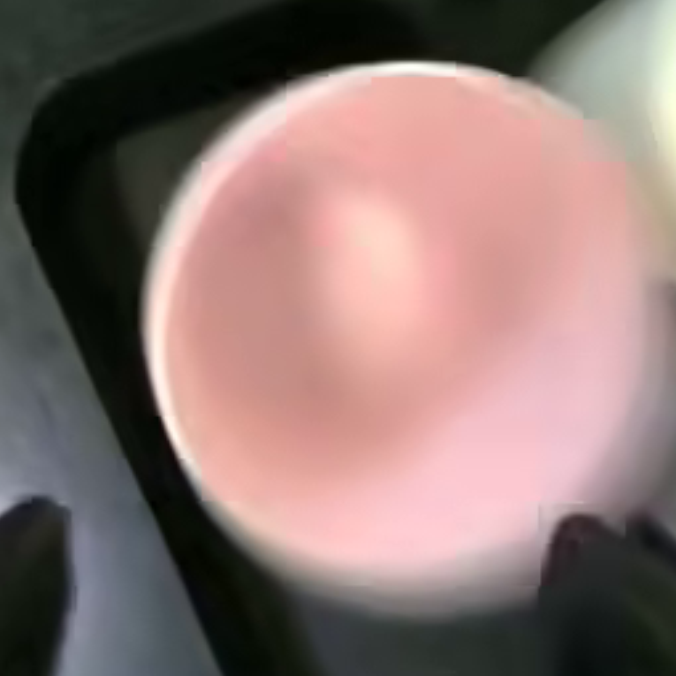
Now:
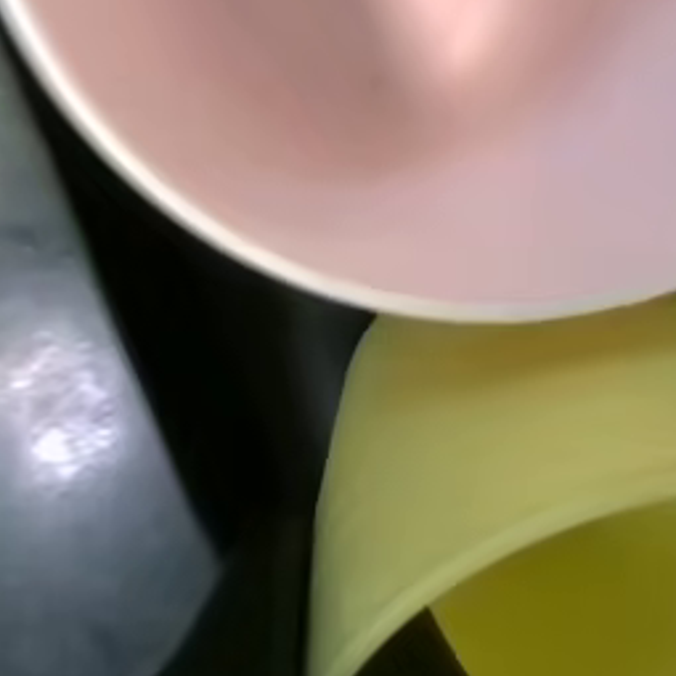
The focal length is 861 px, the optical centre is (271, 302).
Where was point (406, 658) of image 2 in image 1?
on the gripper
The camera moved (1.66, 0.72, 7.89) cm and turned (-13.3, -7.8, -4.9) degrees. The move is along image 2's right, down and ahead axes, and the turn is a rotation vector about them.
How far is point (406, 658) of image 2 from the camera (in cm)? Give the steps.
Same point in image 1: it moves with the camera, so can't triangulate
Depth ~ 7.1 cm
